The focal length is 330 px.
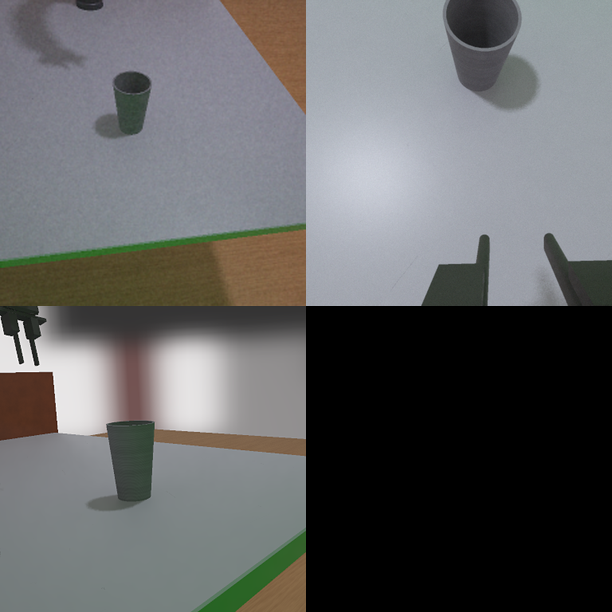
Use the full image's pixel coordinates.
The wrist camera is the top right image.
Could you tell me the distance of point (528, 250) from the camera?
35.1 cm

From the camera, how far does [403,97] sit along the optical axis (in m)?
0.393

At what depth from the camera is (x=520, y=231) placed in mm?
356

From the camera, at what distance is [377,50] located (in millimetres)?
406

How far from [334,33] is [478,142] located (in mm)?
213

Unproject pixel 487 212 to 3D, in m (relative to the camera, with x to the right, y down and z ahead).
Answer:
(0.032, 0.065, 0.361)

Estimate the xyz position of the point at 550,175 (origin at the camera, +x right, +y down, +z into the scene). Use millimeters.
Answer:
(105, 26, 369)

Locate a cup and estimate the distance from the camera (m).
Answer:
(481, 32), 0.362 m

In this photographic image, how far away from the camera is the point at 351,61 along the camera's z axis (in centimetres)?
40.3

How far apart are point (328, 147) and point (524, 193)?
22.0 centimetres

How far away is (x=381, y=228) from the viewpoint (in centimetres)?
36.0

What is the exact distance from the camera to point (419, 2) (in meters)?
0.421

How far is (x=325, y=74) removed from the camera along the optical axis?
0.400 meters
